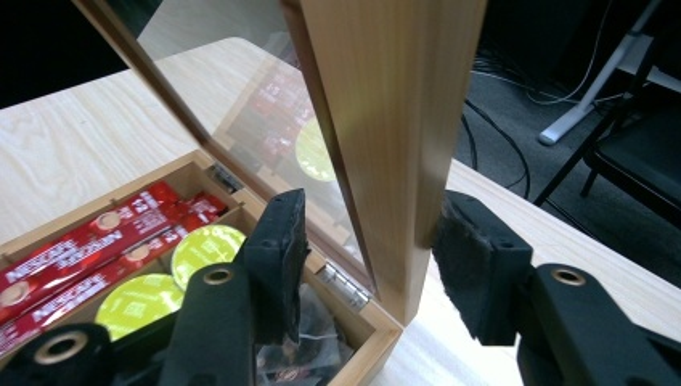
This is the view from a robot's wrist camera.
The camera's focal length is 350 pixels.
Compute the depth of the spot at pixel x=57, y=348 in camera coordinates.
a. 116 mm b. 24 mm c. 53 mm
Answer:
c
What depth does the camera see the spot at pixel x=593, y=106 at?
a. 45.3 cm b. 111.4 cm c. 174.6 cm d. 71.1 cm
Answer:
c
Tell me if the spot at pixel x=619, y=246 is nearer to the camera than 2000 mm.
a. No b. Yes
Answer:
b
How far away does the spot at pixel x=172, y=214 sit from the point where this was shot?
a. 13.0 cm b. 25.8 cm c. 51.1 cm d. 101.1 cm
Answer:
b
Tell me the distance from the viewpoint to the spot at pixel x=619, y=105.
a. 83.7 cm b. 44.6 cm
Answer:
a
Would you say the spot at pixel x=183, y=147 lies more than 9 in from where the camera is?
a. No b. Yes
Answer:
b
